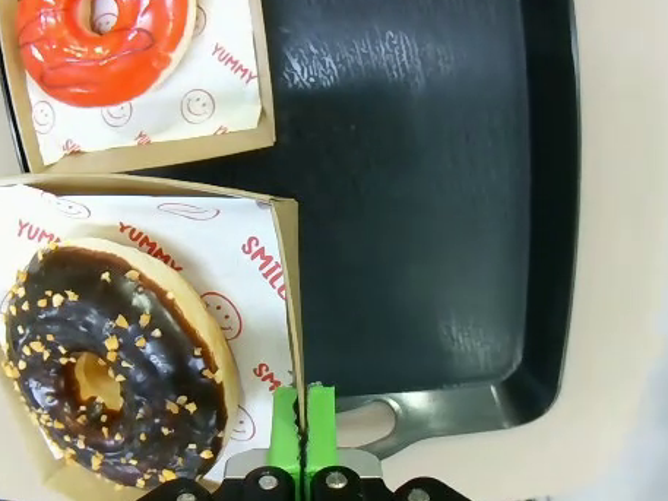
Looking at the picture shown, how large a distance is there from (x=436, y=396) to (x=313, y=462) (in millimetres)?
227

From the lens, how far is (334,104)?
0.256 meters

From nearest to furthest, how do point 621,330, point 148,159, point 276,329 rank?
point 276,329 < point 148,159 < point 621,330

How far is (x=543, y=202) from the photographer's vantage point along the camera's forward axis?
0.874 feet

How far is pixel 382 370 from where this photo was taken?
317 millimetres

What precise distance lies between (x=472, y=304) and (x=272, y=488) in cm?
22.2

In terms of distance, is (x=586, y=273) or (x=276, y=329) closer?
(x=276, y=329)

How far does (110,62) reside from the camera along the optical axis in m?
0.214

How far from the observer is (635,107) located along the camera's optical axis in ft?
0.841

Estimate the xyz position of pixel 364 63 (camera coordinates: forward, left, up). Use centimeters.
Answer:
(24.8, -1.6, 9.1)

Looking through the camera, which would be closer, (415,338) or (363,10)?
(363,10)

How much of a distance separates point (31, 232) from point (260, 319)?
75mm

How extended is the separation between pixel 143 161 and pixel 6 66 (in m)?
0.088

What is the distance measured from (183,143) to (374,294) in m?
0.132

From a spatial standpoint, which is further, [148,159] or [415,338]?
[415,338]

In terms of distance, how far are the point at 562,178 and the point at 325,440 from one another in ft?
0.642

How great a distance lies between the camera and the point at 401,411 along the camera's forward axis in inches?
12.55

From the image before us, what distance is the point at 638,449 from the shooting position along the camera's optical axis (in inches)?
58.83

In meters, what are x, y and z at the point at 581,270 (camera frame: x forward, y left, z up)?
(0.295, -0.148, -0.011)

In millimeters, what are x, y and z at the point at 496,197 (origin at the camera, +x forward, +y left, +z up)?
(273, -86, 28)

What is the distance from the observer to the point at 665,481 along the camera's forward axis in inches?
61.44

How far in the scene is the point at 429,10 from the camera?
237mm

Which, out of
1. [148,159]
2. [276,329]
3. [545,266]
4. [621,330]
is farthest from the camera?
[621,330]
